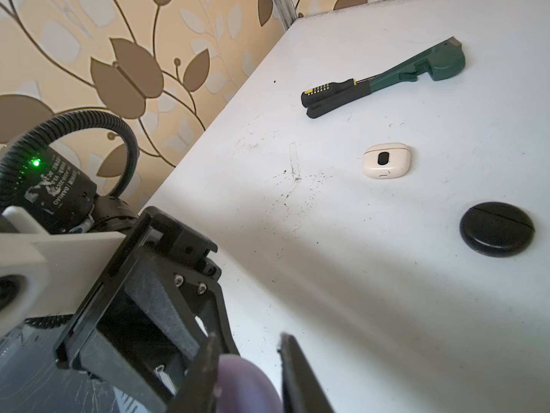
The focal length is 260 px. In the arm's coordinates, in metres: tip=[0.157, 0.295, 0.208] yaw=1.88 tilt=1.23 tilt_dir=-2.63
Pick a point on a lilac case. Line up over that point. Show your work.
Lilac case: pixel (251, 398)
Spot straight below the gripper: (360, 399)
Offset right in the picture ~ -0.003 m
Offset up in the picture ~ -0.013 m
Picture right, in the arm's axes = (cos(yaw), sin(yaw)) = (cos(1.88), sin(1.88)) = (-0.304, 0.953)
Picture up, in the arm's axes = (-sin(yaw), cos(yaw)) = (-0.953, -0.304)
Move = offset right * picture right + offset up * picture up = -0.003 * (-0.304, 0.953) + (-0.013) * (-0.953, -0.304) = (0.013, 0.001) m
New position = tip + move = (0.157, 0.295) + (0.013, 0.001) = (0.170, 0.296) m
Length of the move = sqrt(0.013**2 + 0.001**2) = 0.013 m
Lined up before the move (within 0.02 m)? 0.013 < 0.02, so yes
